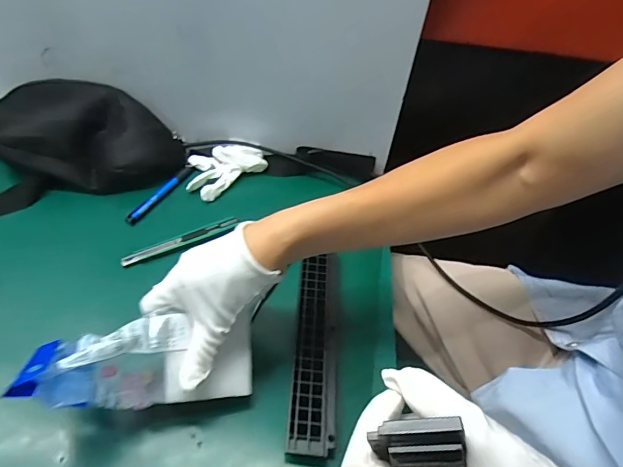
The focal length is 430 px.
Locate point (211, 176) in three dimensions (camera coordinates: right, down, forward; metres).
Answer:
(-0.133, -0.076, 0.561)

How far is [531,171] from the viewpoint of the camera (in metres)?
0.326

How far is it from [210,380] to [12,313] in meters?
0.256

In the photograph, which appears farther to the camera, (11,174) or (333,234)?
(11,174)

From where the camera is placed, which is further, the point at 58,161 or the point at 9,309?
the point at 58,161

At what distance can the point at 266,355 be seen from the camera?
0.450 m

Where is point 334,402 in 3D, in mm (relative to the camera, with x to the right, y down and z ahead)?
(19, 146, 370)

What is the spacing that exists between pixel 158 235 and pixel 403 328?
33.3cm

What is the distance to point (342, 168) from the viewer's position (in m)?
0.604

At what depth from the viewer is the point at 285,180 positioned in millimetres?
597

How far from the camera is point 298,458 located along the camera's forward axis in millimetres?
335

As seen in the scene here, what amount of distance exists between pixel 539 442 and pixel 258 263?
0.263 meters

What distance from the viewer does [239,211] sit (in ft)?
1.862

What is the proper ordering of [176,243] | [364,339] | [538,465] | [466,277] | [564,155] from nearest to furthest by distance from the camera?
[538,465], [564,155], [364,339], [176,243], [466,277]

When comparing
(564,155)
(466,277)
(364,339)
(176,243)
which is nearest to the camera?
(564,155)

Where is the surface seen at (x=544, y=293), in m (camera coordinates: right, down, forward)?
(0.257, 0.067, 0.491)

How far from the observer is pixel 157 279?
48.0 centimetres

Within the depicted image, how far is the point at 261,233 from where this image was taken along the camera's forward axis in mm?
322

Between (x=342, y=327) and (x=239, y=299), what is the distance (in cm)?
14.2

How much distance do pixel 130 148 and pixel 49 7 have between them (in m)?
0.194

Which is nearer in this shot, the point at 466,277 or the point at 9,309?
the point at 9,309

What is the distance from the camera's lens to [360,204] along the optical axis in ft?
1.072

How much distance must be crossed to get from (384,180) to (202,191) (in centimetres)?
28.1
